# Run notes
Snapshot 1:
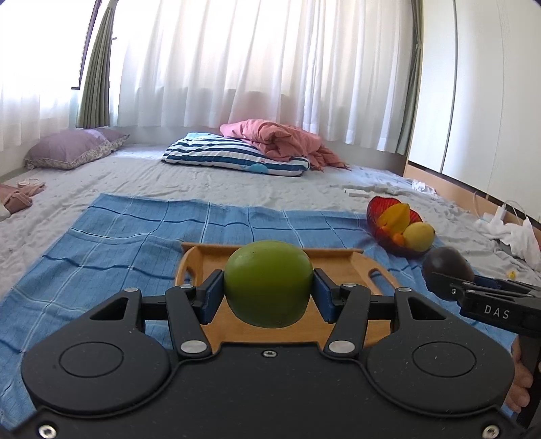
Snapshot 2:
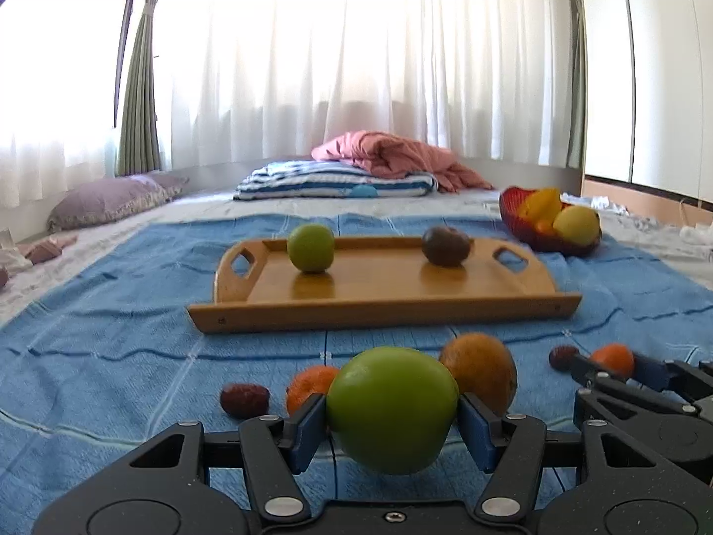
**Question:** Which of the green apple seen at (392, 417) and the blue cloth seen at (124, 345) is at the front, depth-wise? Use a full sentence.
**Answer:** Between the green apple seen at (392, 417) and the blue cloth seen at (124, 345), the one that comes first in depth is the green apple.

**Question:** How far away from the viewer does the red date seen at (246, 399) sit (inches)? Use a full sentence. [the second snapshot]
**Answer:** Measured from the camera, the red date seen at (246, 399) is 7.6 in away.

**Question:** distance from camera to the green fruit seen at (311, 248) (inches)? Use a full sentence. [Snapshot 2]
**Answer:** The estimated depth of the green fruit seen at (311, 248) from the camera is 15.5 in.

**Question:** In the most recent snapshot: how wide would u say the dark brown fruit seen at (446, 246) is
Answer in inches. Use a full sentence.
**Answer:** The real width of the dark brown fruit seen at (446, 246) is roughly 2.5 in.

